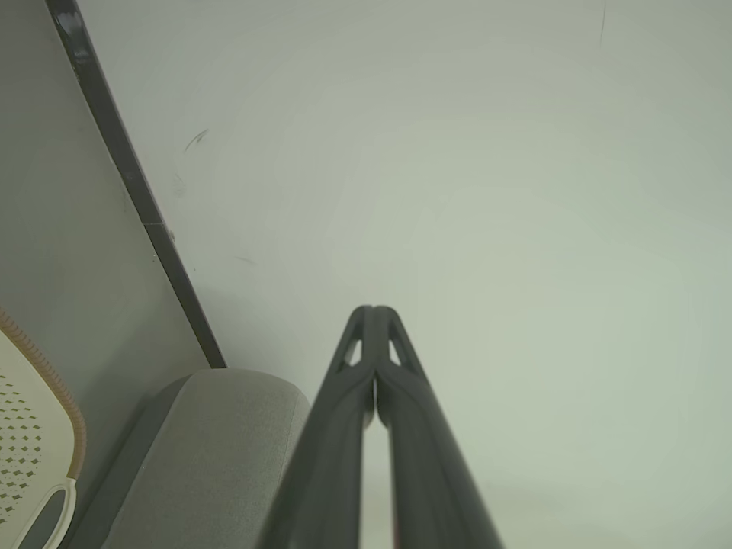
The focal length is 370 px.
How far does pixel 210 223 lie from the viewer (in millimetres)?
844

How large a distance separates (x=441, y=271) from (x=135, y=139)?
0.699 meters

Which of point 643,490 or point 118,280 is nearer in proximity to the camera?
point 118,280

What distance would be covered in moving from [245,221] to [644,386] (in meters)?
1.167

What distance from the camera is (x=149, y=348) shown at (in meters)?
0.858

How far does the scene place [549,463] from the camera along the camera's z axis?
1.203 metres

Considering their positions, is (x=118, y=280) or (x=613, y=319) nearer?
(x=118, y=280)

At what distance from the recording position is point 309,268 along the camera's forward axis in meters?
0.892

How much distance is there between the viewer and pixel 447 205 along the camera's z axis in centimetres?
79.9

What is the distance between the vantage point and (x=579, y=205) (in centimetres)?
77.7

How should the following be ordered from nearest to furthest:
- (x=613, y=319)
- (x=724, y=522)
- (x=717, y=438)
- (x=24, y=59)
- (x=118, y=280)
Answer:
(x=24, y=59) → (x=118, y=280) → (x=613, y=319) → (x=717, y=438) → (x=724, y=522)

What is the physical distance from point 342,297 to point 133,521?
57.9cm

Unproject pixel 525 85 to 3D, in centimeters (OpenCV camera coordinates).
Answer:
(29.2, -34.6, 67.8)

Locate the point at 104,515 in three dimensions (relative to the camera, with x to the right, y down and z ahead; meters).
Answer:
(-0.401, 0.369, 0.550)

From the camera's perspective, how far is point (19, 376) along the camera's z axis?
39.6cm

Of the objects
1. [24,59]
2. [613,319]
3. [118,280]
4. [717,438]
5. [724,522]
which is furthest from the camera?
[724,522]

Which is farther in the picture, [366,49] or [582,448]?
[582,448]

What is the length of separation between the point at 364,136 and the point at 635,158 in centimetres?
54.2

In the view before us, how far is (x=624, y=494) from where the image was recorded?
4.144 ft

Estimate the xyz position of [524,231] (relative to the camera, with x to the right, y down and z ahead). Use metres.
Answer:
(0.350, -0.095, 0.816)

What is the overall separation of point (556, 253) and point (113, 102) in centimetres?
96.1

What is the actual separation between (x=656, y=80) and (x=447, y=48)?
38.7 cm

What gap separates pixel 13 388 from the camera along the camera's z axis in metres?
0.402
